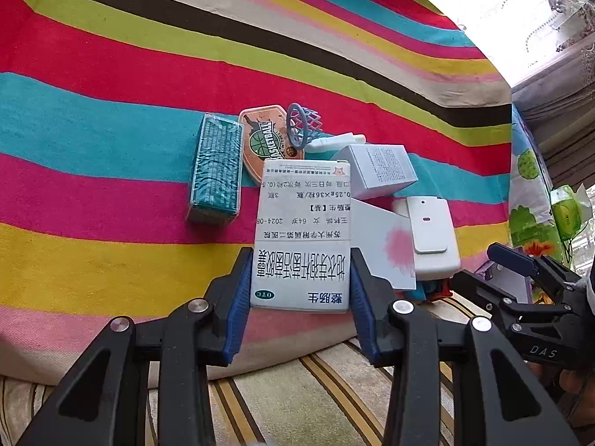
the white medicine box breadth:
39 millimetres
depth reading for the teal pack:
160 millimetres
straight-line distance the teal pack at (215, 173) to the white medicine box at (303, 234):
79 millimetres
